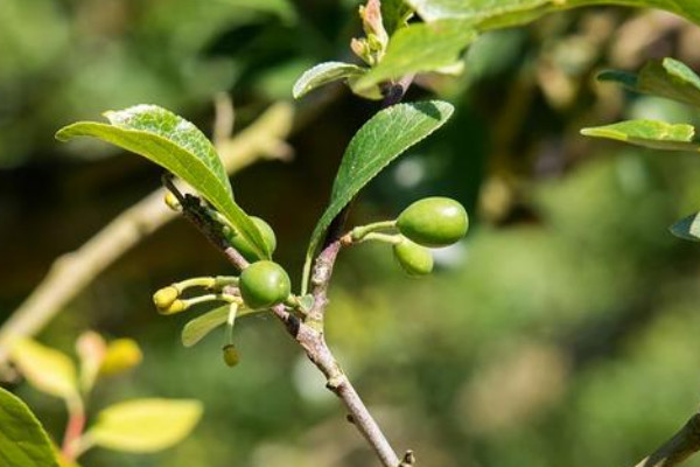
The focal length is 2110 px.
1. Can you measure the green unripe plum at pixel (434, 222) to the sunlit leaf at pixel (173, 157)? Round it. Spell it out.
Six centimetres.
2. Need depth of the green unripe plum at pixel (434, 222) from the camera. Round it. Spell it out.
Forty-three centimetres.
3. What is the depth value of the sunlit leaf at pixel (173, 157)? Round it. Spell it out.
Forty-three centimetres.
4. need width of the green unripe plum at pixel (434, 222)
Round it. Spell it out.
One centimetre.
